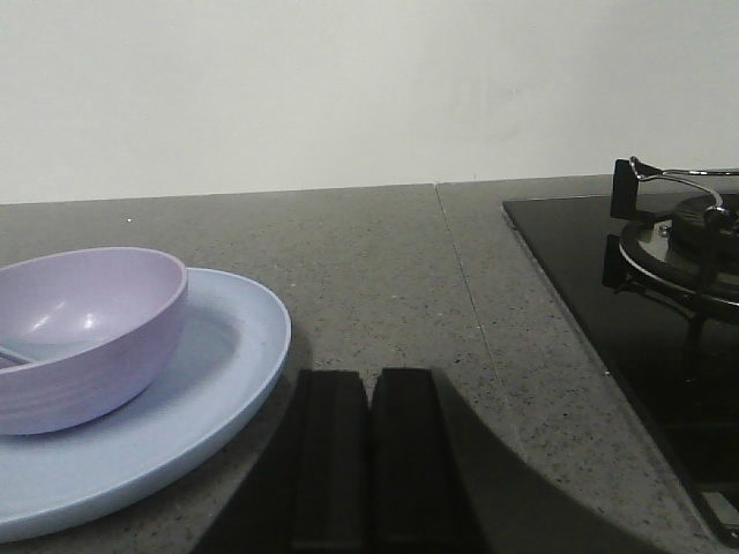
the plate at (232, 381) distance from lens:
30.3 cm
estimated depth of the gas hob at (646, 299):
37.0 cm
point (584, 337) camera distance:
34.3 cm
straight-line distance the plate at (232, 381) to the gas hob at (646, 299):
26.0 cm
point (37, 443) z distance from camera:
26.8 cm
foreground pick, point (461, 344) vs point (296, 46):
Point (461, 344)
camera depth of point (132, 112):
65.1 cm
